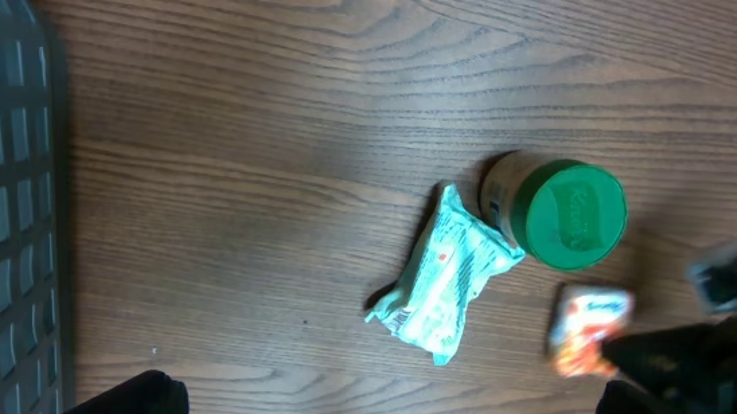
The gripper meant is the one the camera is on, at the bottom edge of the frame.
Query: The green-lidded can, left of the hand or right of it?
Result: Right, no doubt.
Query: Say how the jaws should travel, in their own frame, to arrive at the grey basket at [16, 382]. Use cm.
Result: Move the gripper 20.1cm to the left, 9.8cm down and 10.5cm forward.
